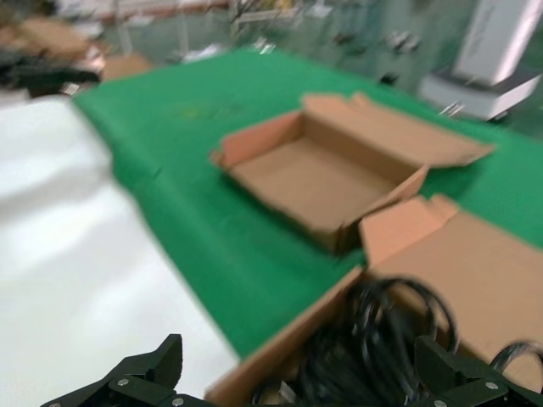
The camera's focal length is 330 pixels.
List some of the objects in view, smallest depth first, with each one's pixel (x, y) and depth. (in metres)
1. black cable bundle: [367, 359], 0.278 m
2. open cardboard box: [489, 278], 0.338 m
3. open cardboard box: [327, 164], 0.556 m
4. open cardboard box: [57, 38], 1.607 m
5. white machine: [485, 80], 2.158 m

